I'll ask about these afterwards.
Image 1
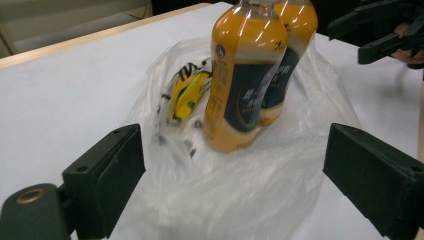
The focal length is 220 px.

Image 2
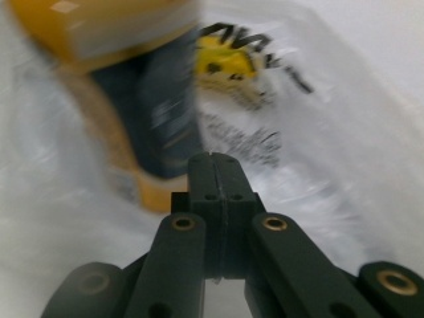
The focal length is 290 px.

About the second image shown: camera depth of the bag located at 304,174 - 19 centimeters.
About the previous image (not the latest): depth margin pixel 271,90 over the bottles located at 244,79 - 7 centimeters.
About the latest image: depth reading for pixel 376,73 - 23 centimeters.
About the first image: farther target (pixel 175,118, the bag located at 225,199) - Pixel 175,118.
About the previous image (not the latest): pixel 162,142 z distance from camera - 25 centimeters.
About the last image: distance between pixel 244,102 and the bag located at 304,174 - 7 centimeters.
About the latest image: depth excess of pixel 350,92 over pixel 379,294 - 17 centimeters.
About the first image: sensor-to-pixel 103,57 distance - 35 centimeters.
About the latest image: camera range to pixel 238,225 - 8 centimeters.
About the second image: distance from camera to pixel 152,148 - 12 centimeters.
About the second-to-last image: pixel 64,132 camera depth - 24 centimeters.
